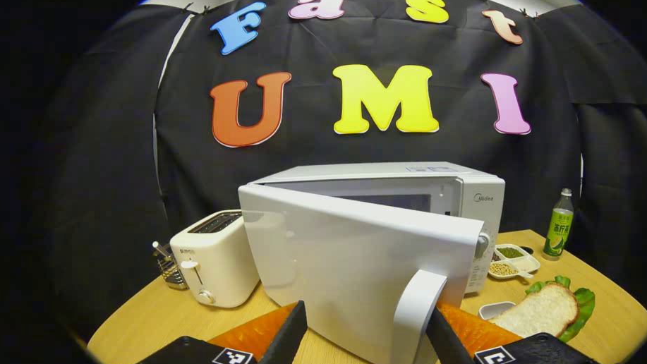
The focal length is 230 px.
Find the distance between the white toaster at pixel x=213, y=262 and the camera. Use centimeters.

33.1

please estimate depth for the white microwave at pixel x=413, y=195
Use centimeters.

32.0

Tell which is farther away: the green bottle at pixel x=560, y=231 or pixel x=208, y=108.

pixel x=208, y=108

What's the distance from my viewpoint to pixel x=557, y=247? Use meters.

0.299

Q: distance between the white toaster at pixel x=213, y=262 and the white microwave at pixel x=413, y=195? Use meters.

0.354

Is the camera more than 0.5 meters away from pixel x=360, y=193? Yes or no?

no

